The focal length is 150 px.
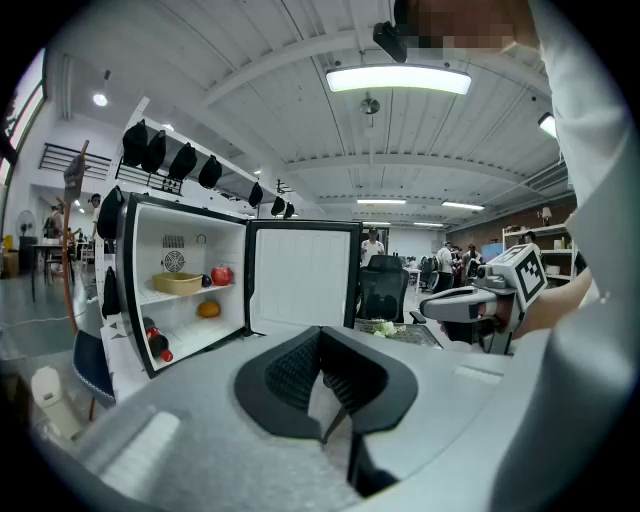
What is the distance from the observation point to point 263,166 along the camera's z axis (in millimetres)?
2420

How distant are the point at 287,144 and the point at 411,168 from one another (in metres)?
2.378

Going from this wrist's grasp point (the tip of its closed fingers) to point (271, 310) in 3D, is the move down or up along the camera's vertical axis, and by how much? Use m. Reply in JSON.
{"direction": "down", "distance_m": 0.163}

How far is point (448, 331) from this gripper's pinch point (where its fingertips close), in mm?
232

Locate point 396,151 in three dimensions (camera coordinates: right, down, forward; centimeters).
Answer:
(133.2, -178.9, 216.7)

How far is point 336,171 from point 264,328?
3232mm

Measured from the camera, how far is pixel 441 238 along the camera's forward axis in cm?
387.7

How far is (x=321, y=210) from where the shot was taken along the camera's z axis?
434.7 centimetres

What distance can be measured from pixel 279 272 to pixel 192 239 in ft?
1.342

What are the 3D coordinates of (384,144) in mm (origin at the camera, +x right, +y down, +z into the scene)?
(1054, -1793, 2040)

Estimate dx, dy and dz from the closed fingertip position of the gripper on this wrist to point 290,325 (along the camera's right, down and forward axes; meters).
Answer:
(-0.119, 0.217, 0.421)

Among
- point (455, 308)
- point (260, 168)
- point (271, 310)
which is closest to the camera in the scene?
point (455, 308)

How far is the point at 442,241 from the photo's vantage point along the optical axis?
3.872 meters

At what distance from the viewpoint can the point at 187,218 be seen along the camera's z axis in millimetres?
369

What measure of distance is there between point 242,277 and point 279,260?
0.179m

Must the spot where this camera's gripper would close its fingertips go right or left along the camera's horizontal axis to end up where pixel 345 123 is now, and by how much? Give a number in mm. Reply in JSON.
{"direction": "right", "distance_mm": 347}

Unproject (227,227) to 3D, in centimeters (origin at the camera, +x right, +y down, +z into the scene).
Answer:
(-37.3, -10.7, 55.0)

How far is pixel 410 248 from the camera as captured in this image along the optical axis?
4020 millimetres

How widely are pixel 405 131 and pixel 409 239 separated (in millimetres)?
3053

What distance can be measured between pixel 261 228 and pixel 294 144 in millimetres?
2467

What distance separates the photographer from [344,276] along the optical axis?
501 millimetres

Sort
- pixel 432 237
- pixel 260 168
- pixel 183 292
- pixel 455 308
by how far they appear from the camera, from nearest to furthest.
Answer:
pixel 455 308, pixel 183 292, pixel 260 168, pixel 432 237

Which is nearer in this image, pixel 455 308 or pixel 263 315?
pixel 455 308

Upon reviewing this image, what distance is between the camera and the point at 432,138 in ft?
5.335

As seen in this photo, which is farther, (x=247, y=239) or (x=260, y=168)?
(x=260, y=168)

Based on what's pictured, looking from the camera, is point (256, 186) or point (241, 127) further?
point (241, 127)

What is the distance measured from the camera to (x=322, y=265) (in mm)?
512
